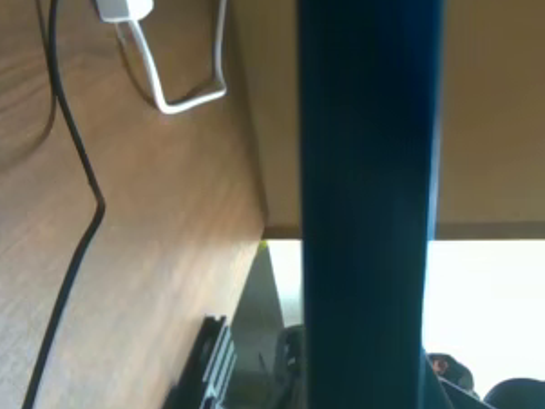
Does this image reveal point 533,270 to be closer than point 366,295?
No

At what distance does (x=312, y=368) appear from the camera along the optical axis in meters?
0.068

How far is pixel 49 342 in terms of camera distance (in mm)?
401

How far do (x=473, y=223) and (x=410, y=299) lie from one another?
89.1 centimetres

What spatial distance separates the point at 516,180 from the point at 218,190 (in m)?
0.450

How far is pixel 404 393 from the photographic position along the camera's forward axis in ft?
0.216

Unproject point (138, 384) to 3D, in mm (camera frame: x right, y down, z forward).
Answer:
(-105, 146, 515)

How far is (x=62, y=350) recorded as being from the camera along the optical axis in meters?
0.414

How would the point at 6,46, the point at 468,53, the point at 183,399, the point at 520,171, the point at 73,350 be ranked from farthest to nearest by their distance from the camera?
1. the point at 520,171
2. the point at 468,53
3. the point at 183,399
4. the point at 73,350
5. the point at 6,46

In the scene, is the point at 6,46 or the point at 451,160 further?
the point at 451,160

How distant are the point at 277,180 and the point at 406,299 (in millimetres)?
891

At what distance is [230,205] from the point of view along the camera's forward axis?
79.4cm

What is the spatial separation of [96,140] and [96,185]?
0.034 m

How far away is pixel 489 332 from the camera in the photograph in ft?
9.700

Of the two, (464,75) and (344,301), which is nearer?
(344,301)

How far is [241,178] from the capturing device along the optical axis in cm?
84.9

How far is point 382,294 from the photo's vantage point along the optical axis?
62 mm

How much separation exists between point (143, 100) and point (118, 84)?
46 mm

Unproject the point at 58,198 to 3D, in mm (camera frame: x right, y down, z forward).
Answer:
(-138, -5, 417)

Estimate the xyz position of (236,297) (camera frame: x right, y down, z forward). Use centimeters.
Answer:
(-4.3, 11.9, 78.9)

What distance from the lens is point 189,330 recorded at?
62.5 centimetres

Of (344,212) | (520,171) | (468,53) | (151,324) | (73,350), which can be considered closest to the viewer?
(344,212)

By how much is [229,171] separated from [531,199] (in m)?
0.461
